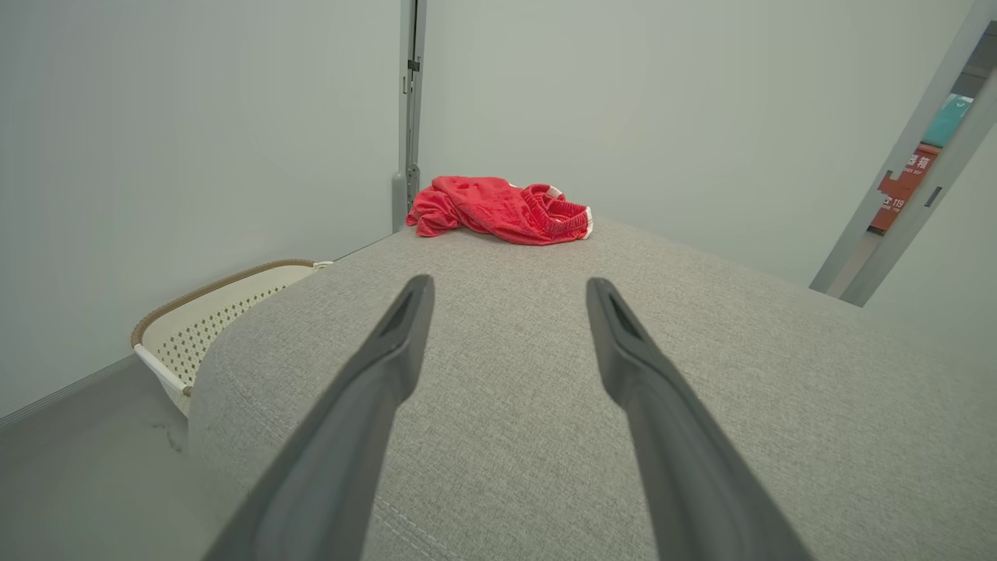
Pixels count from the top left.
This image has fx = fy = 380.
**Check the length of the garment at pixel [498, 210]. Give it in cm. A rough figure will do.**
22 cm

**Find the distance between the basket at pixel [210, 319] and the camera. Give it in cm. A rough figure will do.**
63 cm

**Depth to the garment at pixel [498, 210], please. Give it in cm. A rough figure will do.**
43 cm

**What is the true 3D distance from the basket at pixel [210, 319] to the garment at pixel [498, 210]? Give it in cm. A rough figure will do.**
55 cm

